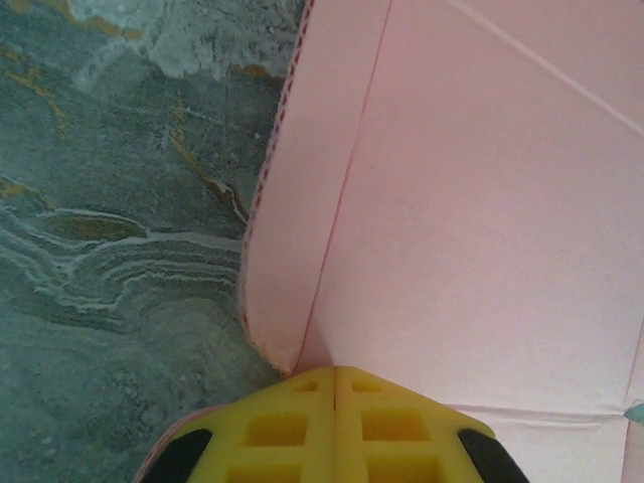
The estimated depth of the box @ 483,200 from the camera is 0.113 m.
The distance from the box @ 483,200 to the point at 581,289 is 0.060 m.
The depth of the point at 322,189 is 0.090 m.
The point at 125,379 has a depth from the camera of 0.077 m.
In camera coordinates, the point at 238,235 has a depth of 0.084 m.
